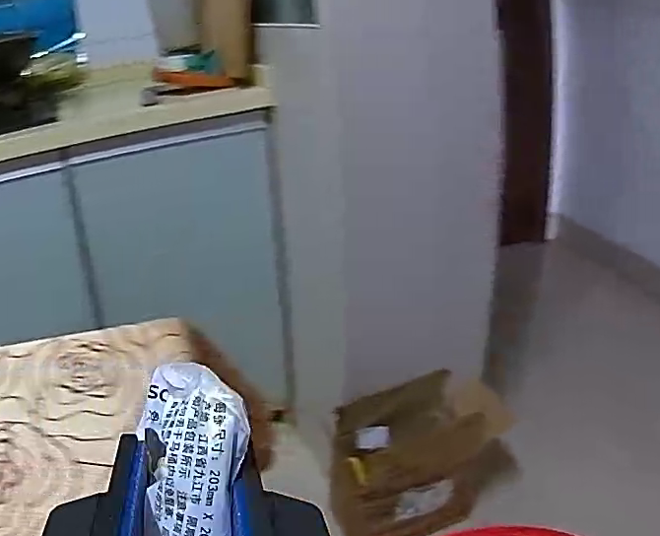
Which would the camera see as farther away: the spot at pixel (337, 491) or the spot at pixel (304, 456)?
The spot at pixel (304, 456)

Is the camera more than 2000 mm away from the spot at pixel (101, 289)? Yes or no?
No

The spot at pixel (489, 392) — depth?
1118 mm

